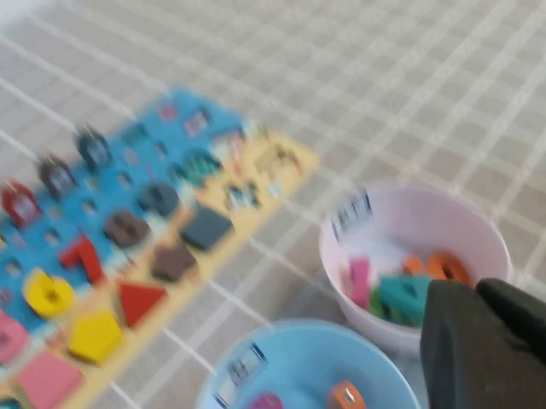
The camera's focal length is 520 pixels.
The spot at [77, 211] appears at a camera distance of 17.1 inches.
The spot at [312, 190] appears at a camera distance of 17.1 inches.
Of the spot at [281, 98] and the spot at [504, 236], the camera is closer to the spot at [504, 236].
